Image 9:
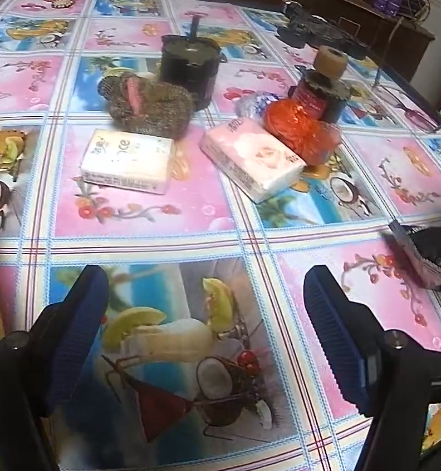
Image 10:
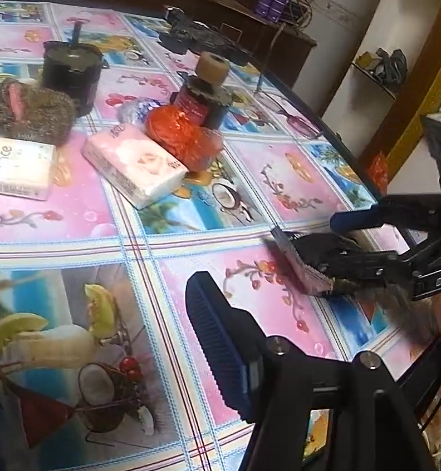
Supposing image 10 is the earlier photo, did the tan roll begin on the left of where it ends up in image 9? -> Yes
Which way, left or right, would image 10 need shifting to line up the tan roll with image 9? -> Right
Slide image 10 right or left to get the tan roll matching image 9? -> Right
